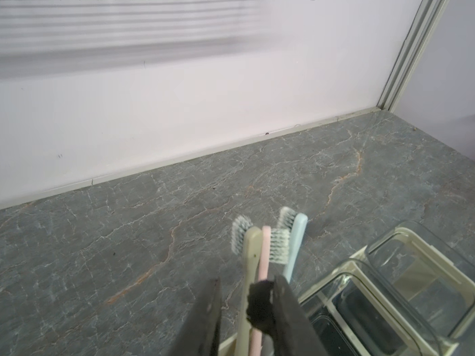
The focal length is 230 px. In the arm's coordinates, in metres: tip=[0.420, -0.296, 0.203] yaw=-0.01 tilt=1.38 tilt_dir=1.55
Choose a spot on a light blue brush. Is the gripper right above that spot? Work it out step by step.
Light blue brush: pixel (293, 220)
Where the gripper would land: (235, 352)
Error right in the picture ~ 0.032 m
Error up in the picture ~ 0.042 m
Picture right, in the arm's axes = (cos(yaw), sin(yaw)) = (cos(-0.01), sin(-0.01)) = (1.000, -0.010)
Picture up, in the arm's axes = (-sin(yaw), cos(yaw)) = (0.010, 1.000)
Move = error right * picture right + error up * picture up = 0.032 * (1.000, -0.010) + 0.042 * (0.010, 1.000) = (0.032, 0.042) m
Target = tip + move = (0.420, -0.296) + (0.032, 0.042) = (0.452, -0.254) m
Distance to move = sqrt(0.032**2 + 0.042**2) = 0.053 m
Lined up (within 0.02 m)? 0.053 >= 0.02, so no
